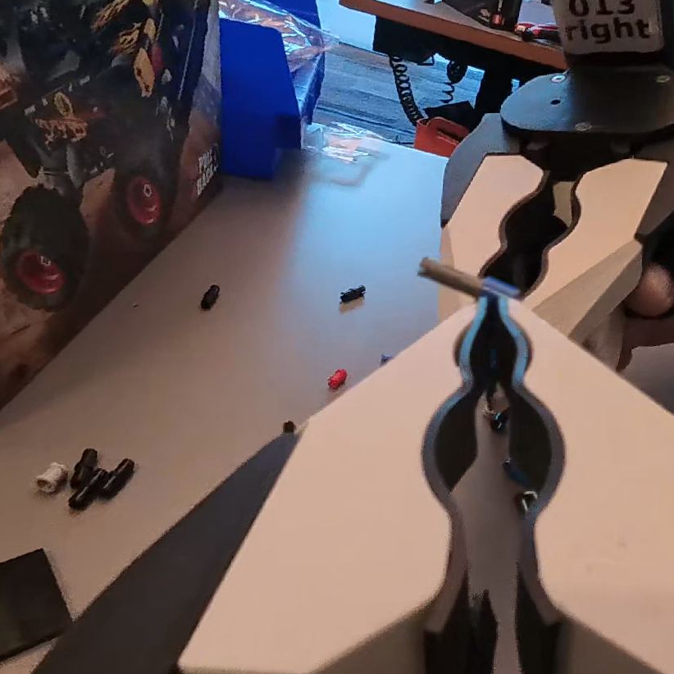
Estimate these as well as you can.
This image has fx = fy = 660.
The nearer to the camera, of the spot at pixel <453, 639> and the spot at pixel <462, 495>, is the spot at pixel <453, 639>.
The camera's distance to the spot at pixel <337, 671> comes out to 64 millimeters.
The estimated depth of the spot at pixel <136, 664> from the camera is 70 millimeters.
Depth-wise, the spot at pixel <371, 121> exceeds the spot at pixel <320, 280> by 2510 millimeters.
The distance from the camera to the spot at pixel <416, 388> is 103 millimeters.
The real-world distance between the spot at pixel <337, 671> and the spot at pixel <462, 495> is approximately 208 millimeters.
